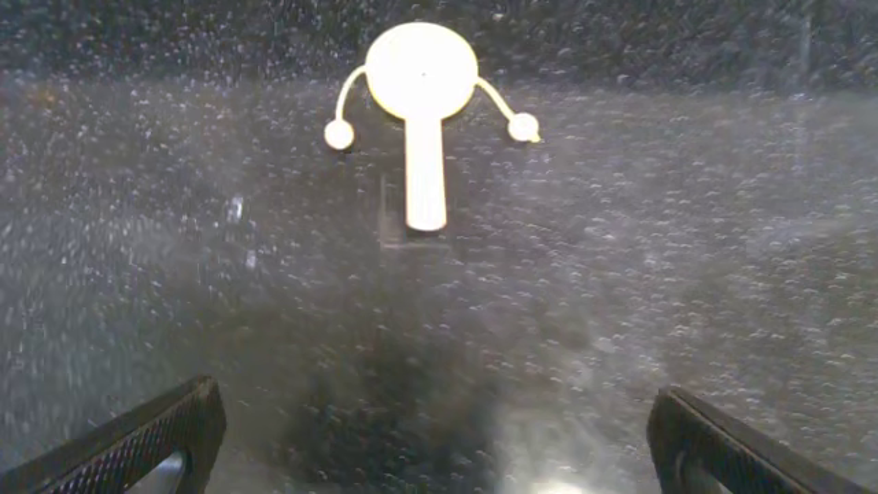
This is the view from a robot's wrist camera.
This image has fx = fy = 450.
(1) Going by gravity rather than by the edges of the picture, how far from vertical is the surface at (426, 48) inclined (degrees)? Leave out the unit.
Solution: 86
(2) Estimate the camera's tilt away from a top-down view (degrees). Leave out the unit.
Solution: 17
